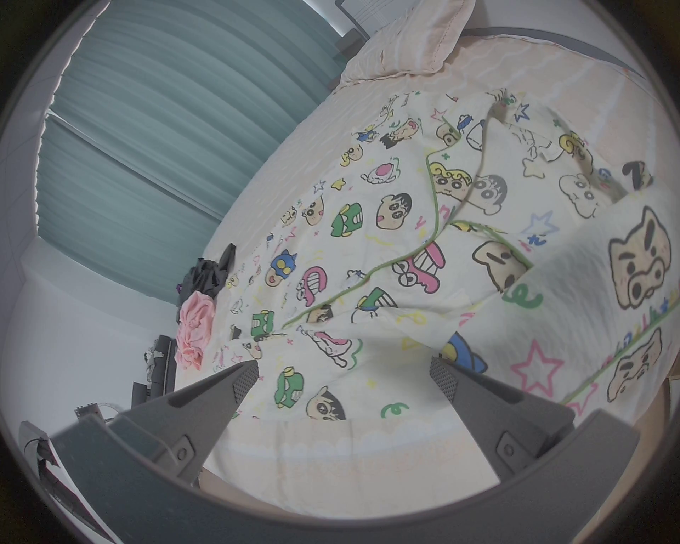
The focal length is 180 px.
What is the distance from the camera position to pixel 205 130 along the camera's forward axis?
93.0 cm

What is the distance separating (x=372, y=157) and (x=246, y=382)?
0.285 meters

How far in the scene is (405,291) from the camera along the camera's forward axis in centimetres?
12.8

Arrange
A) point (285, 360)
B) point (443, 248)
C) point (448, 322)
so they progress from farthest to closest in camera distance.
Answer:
point (285, 360) > point (443, 248) > point (448, 322)

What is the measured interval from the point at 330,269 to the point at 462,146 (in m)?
0.184

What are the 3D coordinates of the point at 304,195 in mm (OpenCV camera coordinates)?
(-66, -140, 319)

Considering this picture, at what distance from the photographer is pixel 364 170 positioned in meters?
0.236

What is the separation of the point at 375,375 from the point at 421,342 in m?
0.041

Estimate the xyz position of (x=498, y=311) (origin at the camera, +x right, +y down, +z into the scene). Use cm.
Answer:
(8.3, 2.0, 7.6)

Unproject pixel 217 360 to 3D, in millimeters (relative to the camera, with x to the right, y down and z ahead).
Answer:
(-212, 153, 262)

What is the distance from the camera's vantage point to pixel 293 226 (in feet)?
0.979

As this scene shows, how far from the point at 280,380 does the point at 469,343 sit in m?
0.184

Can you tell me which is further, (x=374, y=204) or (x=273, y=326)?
(x=273, y=326)

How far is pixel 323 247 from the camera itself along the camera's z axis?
0.227m

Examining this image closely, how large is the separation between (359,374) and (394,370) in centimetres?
2.8

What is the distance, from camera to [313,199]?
11.45 inches

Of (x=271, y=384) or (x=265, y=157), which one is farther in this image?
(x=265, y=157)

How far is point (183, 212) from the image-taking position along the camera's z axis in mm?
1260

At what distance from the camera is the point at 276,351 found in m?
0.196

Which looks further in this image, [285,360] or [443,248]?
[285,360]

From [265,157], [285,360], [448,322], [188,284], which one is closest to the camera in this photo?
[448,322]

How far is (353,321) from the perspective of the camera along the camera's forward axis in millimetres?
149

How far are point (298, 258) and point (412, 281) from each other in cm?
16.7
